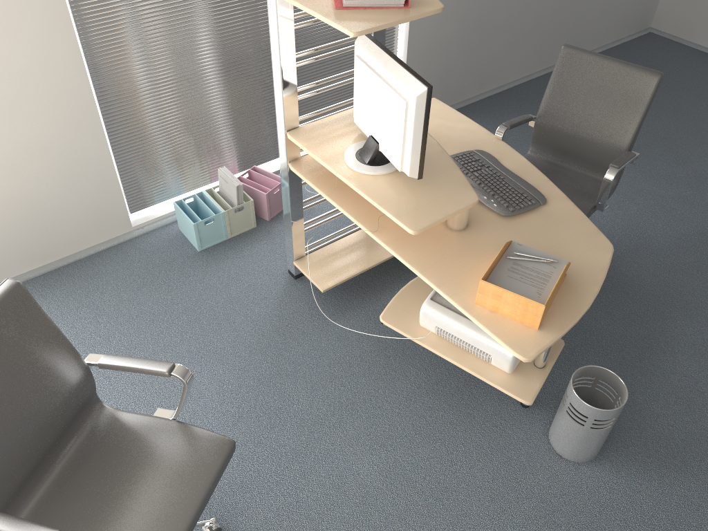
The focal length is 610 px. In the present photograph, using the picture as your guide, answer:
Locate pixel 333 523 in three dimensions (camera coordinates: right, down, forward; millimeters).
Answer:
(-76, 963, 2286)

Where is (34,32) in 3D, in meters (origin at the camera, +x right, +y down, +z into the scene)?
(-1.36, -0.99, 2.61)

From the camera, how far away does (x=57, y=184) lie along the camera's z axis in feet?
9.99

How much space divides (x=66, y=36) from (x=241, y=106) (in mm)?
1053

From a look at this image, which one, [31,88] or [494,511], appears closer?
[494,511]

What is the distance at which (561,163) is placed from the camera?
318 centimetres

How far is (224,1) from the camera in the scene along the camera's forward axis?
3.12 m

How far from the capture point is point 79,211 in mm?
3202

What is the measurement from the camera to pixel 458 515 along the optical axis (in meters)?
2.32

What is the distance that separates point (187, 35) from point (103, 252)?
124 centimetres

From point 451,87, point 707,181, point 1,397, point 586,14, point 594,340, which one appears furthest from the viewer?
point 586,14

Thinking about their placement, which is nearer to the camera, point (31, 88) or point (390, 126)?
point (390, 126)

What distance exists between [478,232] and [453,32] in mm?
2316

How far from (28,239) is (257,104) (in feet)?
4.75

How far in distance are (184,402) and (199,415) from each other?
74 centimetres

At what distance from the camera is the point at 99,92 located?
2988mm

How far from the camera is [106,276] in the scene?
3.23m

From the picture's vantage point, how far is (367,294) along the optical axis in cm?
317

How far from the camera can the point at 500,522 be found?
90.6 inches

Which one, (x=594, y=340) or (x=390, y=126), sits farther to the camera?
(x=594, y=340)

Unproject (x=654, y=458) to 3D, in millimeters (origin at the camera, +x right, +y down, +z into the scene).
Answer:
(1229, 788, 2508)

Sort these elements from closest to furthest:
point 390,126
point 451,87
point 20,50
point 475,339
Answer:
point 390,126 < point 475,339 < point 20,50 < point 451,87

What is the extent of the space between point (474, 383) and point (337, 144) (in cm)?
122
